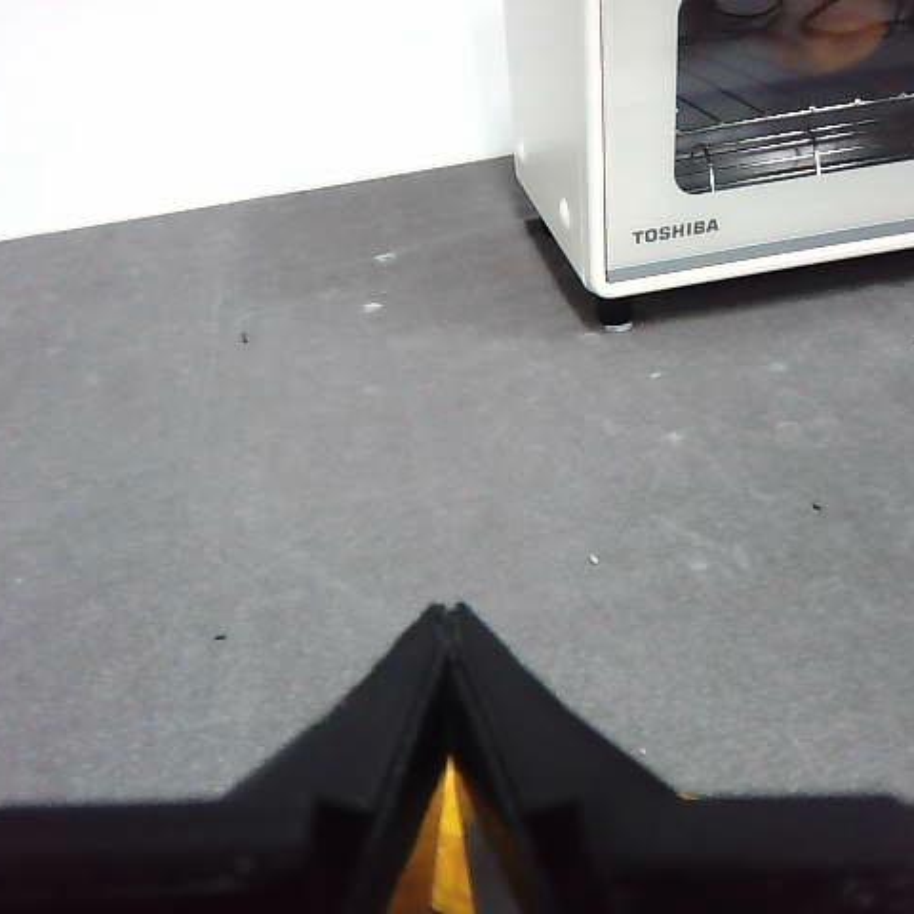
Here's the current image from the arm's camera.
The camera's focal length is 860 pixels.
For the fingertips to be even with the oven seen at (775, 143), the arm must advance 0.311 m.
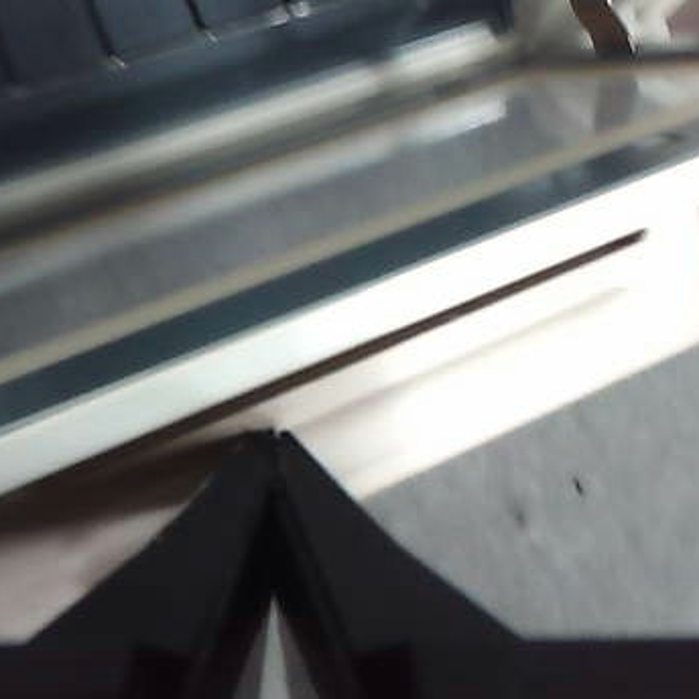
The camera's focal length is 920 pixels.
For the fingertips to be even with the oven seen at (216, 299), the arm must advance 0.011 m.
